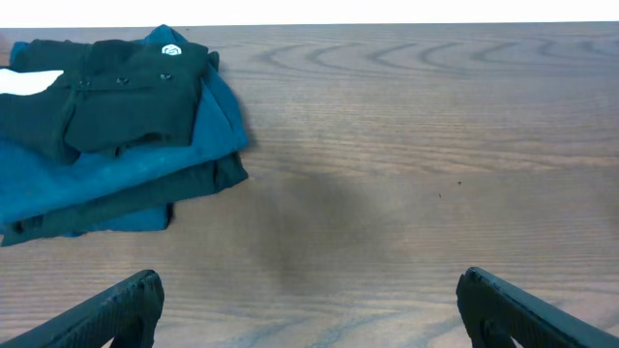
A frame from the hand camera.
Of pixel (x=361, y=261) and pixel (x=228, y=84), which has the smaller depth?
pixel (x=361, y=261)

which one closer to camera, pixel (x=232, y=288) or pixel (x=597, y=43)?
pixel (x=232, y=288)

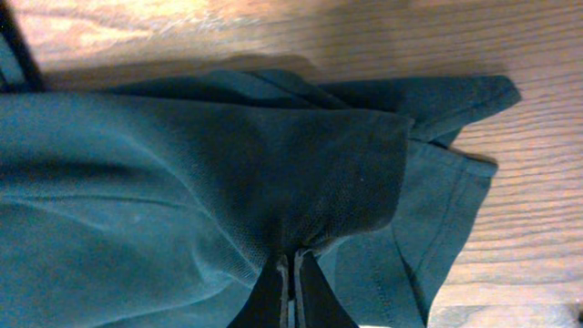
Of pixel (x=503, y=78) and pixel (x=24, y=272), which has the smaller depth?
pixel (x=503, y=78)

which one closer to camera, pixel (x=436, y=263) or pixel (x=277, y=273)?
pixel (x=277, y=273)

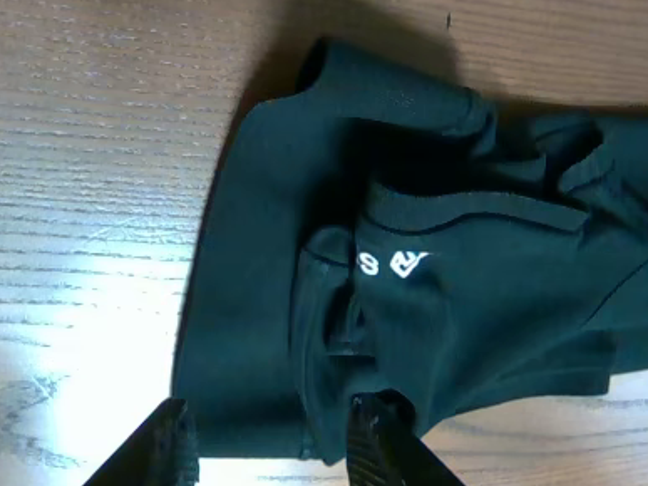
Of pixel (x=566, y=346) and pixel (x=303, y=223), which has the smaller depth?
pixel (x=303, y=223)

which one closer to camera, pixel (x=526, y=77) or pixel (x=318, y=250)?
pixel (x=318, y=250)

